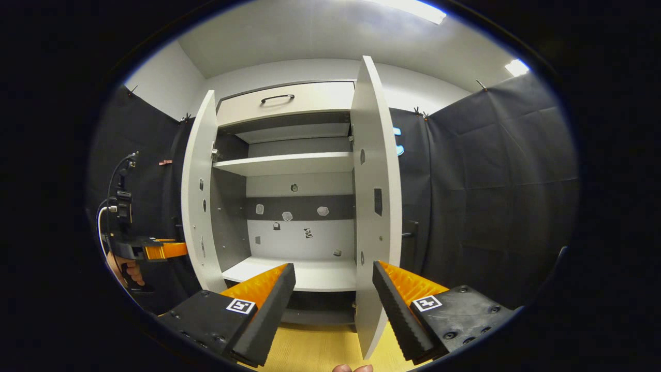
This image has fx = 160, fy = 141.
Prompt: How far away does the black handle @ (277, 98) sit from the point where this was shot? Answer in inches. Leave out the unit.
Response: 15.0

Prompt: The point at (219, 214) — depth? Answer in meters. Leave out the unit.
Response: 0.417

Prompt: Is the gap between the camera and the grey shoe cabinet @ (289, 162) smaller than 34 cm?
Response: no

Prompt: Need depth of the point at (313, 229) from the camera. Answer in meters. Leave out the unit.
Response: 0.625

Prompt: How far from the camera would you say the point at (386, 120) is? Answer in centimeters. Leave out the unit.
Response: 16.5

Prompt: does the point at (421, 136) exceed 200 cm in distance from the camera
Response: no

